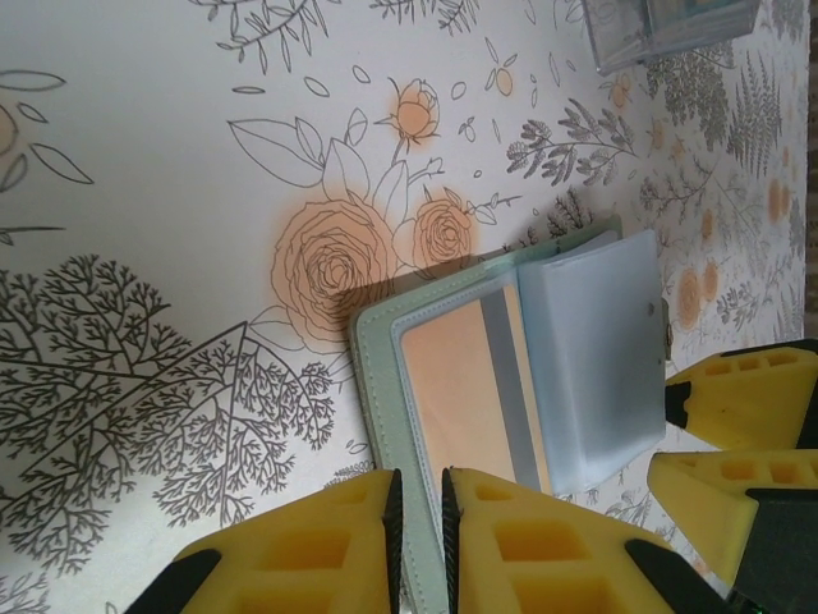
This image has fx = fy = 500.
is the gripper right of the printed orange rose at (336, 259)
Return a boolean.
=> True
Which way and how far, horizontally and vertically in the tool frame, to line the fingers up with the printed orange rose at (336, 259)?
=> Left 0.9 inches, up 1.0 inches
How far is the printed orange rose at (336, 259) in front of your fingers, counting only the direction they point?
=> Around 2.2 inches
